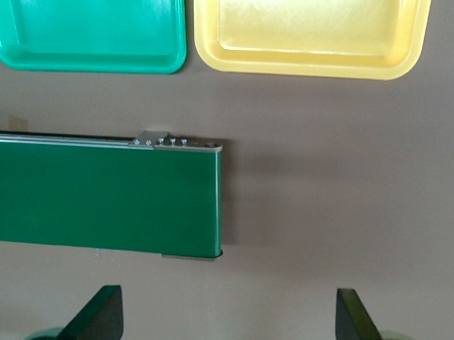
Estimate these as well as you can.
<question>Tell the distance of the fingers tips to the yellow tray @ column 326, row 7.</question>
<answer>37.7 cm</answer>
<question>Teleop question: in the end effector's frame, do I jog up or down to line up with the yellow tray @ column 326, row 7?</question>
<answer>up</answer>
